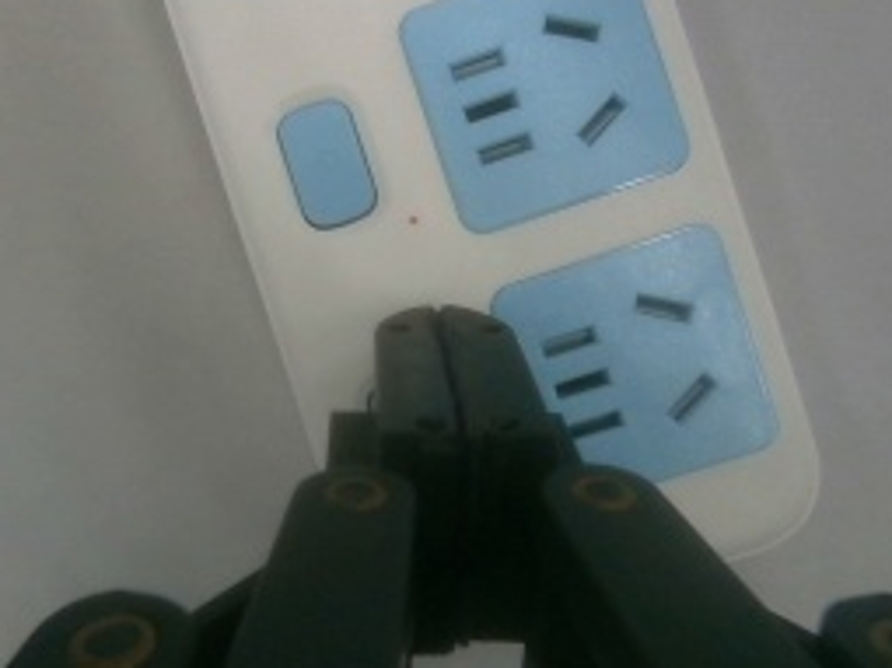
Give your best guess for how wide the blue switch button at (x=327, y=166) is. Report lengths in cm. Around 1.1 cm, I'd say.
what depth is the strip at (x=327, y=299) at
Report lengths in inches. It's about 4.4 in away.
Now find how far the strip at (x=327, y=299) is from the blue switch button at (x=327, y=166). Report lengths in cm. Around 1.9 cm, point to point.
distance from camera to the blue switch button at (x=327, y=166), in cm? Its depth is about 11.1 cm.
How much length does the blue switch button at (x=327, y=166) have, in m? It measures roughly 0.018 m.
